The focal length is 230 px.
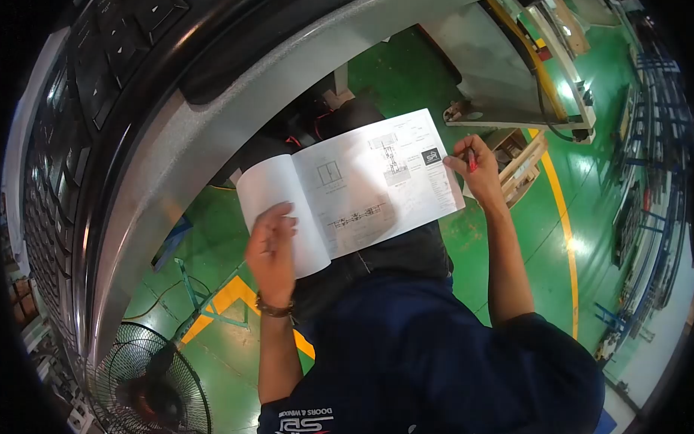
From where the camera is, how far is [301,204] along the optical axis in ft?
1.317

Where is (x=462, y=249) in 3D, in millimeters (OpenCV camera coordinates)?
(665, 190, 1214)

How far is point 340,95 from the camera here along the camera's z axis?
891 mm

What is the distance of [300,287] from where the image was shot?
17.71 inches

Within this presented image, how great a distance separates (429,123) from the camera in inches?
16.07

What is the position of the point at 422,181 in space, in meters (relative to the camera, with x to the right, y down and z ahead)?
(0.142, -0.068, 0.417)

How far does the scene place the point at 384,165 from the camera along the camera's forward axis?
1.353ft

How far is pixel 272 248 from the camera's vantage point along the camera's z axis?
0.306 metres

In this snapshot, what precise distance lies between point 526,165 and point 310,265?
1234mm

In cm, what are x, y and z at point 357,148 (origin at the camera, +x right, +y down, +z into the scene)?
(1.9, -12.4, 40.8)

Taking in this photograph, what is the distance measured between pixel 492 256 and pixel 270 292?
1.249 feet

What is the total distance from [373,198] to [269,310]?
26.2 centimetres

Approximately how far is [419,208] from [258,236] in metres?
0.286

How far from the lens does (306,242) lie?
39.2 cm

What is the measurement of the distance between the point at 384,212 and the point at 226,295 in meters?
1.277

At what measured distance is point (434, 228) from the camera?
0.458m

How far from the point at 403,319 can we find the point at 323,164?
28.8cm

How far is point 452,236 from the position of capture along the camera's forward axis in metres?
1.229
